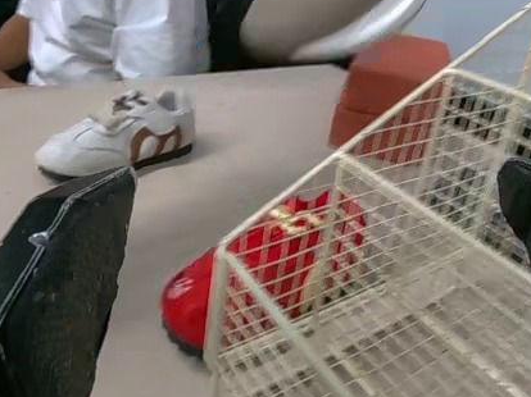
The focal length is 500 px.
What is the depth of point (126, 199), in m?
0.10
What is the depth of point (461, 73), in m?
0.24
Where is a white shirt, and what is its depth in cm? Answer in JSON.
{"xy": [126, 18], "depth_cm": 81.8}
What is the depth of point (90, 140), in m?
0.44
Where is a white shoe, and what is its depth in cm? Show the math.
Pixel: (140, 131)
Endpoints: (46, 142), (194, 121)
Size in the image = √((194 - 46)² + (142 - 121)²) = 149 px
True size ≈ 13.3 cm
Depth = focal length · true size / size in the image = 500 · 13.3 / 149 = 44.6 cm
